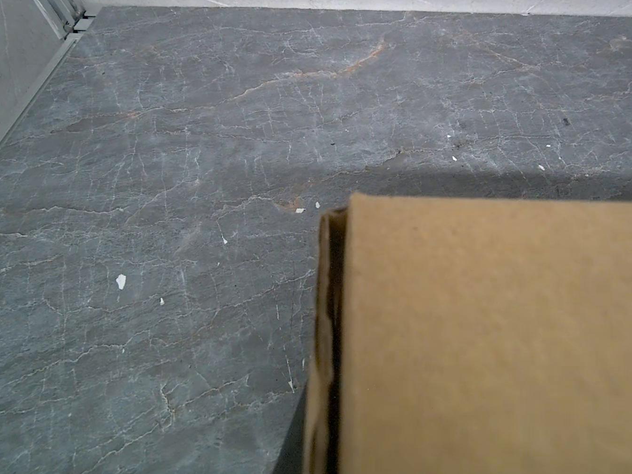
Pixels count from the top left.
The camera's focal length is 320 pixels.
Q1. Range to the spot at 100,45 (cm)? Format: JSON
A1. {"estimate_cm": 35.2}

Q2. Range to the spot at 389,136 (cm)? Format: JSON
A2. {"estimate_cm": 27.4}

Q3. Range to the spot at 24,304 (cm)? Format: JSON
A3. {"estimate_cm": 22.7}

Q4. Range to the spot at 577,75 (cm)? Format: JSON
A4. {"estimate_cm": 29.8}

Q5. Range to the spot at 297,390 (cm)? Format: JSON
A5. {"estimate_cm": 19.3}

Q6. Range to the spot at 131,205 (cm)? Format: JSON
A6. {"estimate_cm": 25.7}

